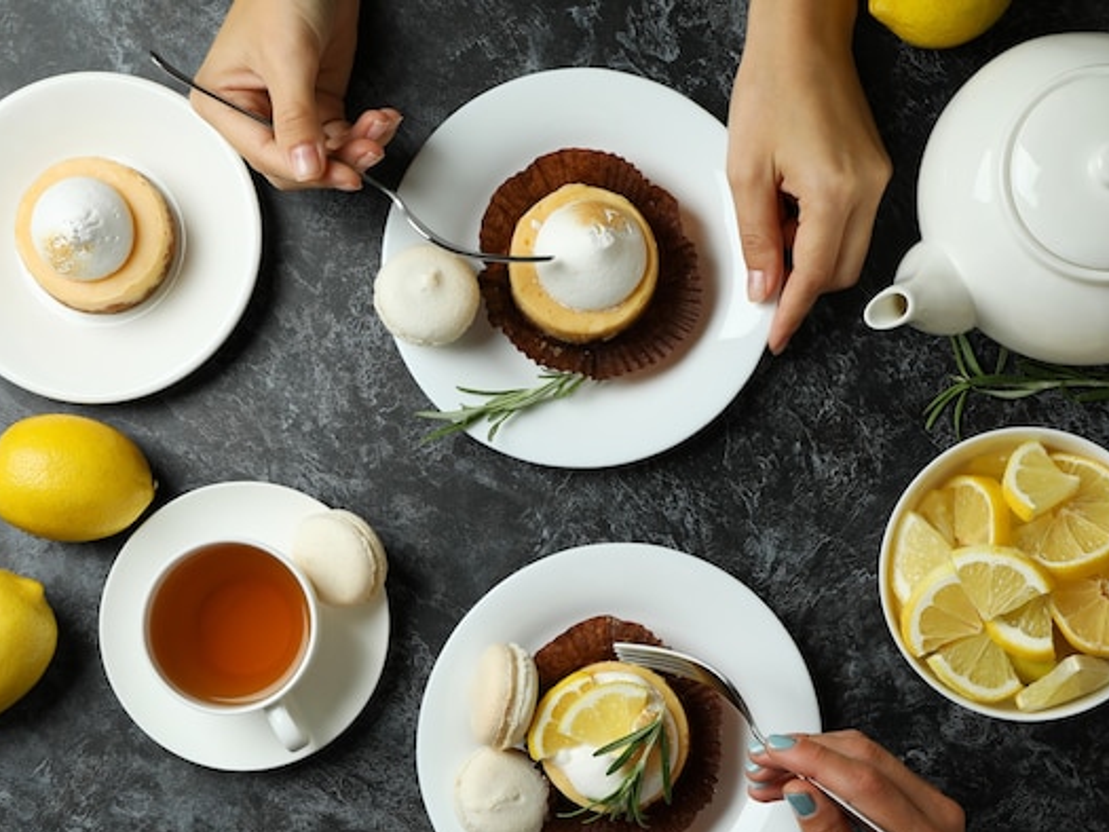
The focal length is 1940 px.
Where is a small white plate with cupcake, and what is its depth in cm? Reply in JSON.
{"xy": [704, 224], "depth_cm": 99.1}
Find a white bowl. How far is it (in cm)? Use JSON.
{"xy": [960, 465], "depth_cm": 96.1}
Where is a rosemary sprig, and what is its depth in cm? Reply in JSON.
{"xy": [1086, 391], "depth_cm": 100.0}
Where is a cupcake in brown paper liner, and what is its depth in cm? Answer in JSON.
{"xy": [687, 782], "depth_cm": 97.5}
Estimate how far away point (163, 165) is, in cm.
98.8
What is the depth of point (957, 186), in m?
0.860
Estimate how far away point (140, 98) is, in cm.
97.7
